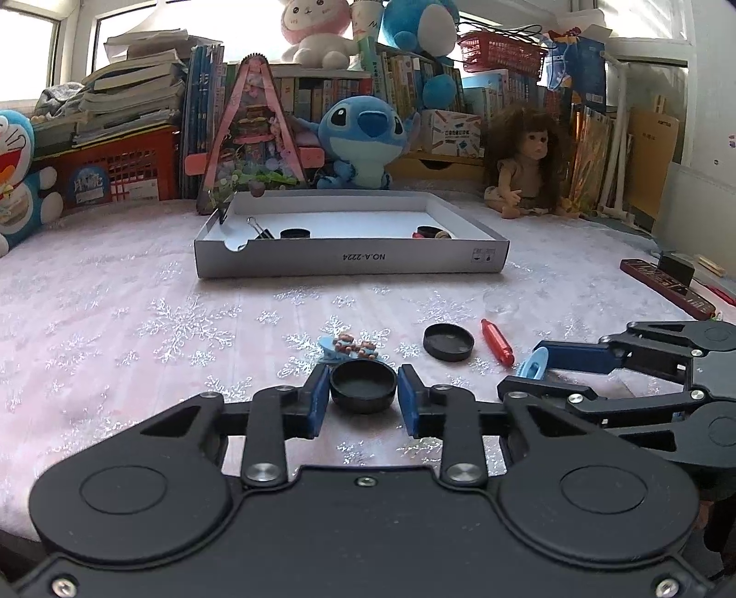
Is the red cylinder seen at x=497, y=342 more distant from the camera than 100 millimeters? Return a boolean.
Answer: true
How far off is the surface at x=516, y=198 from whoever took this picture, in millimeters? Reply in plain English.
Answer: From where the picture was taken, the surface at x=516, y=198 is about 561 millimeters away.
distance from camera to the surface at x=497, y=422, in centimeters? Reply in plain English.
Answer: The estimated depth of the surface at x=497, y=422 from the camera is 9.3 centimeters.
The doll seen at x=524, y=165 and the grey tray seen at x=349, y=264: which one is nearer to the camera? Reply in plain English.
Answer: Of the doll seen at x=524, y=165 and the grey tray seen at x=349, y=264, the camera is closer to the grey tray.
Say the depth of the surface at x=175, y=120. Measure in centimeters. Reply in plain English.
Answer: The distance from the camera to the surface at x=175, y=120 is 48.5 centimeters.
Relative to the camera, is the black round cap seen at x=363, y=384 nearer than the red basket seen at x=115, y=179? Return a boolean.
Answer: true
